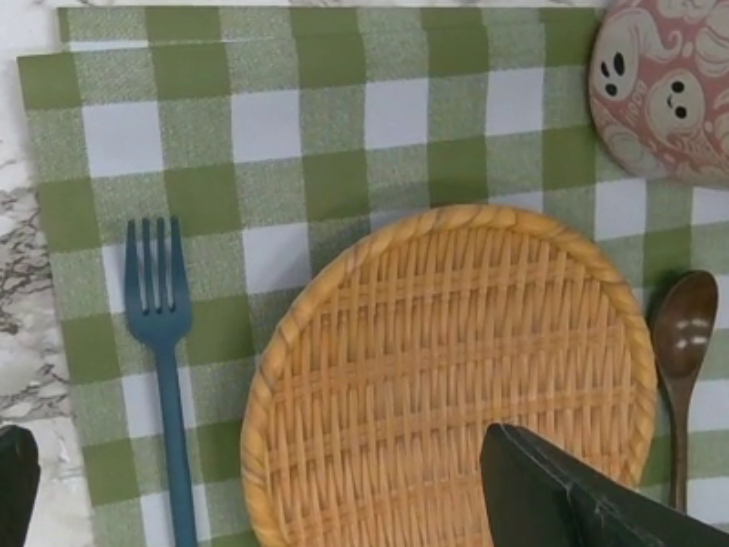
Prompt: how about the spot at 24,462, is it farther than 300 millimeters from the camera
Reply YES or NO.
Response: NO

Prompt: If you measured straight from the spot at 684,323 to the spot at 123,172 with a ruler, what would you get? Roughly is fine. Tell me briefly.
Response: About 241 millimeters apart.

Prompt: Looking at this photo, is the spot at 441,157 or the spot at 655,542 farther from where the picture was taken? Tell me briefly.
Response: I'd go with the spot at 441,157.

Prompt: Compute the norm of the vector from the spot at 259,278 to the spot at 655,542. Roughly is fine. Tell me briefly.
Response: Roughly 218 millimeters in a straight line.

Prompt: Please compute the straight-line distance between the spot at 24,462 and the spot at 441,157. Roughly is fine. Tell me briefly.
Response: Around 214 millimeters, point to point.

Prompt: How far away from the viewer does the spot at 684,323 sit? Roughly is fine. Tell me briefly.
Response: 349 millimeters, roughly.

